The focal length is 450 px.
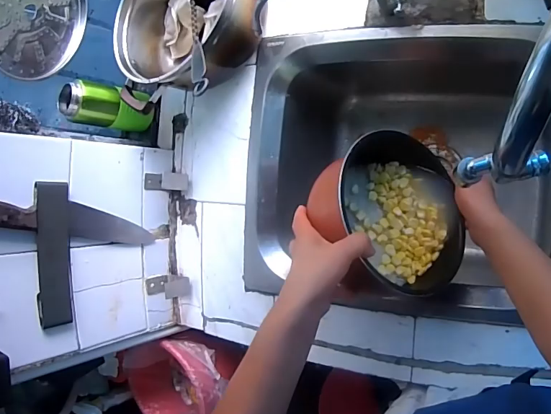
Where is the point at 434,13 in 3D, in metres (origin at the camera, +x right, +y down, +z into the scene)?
(0.204, -0.270, 0.543)

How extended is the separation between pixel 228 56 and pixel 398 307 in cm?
44.1

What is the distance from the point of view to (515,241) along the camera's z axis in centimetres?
40.1

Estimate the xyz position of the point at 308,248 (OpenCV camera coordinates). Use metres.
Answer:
(0.032, 0.041, 0.434)

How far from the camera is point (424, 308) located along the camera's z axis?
55.9 centimetres

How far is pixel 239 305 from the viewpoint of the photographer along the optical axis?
29.02 inches

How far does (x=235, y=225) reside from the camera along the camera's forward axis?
28.89 inches

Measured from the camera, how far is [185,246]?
2.607 ft

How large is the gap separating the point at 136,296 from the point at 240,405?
0.420 m

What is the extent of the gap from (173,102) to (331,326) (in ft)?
1.598

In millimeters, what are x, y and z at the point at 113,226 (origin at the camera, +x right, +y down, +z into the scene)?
(-269, 31, 693)

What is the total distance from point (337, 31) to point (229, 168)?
0.908ft

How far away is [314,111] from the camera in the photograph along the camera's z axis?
0.756 meters

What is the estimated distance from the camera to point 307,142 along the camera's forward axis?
772mm

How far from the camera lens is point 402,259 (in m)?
0.553

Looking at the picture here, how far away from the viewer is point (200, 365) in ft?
2.623

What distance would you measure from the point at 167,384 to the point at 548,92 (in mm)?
943

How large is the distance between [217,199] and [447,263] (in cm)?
39.4
